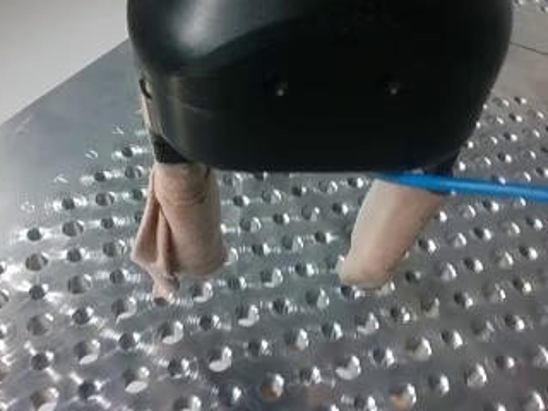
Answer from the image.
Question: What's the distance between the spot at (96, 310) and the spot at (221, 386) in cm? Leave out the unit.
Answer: 5.4

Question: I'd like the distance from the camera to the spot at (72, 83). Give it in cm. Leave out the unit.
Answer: 27.9

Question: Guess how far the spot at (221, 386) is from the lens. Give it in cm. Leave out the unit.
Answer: 17.2

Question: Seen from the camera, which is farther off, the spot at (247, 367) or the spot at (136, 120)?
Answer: spot at (136, 120)

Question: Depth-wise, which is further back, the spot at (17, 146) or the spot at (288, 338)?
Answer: spot at (17, 146)

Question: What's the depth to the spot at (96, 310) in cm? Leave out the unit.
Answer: 18.6

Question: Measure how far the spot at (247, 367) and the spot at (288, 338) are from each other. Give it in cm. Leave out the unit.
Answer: 1.9

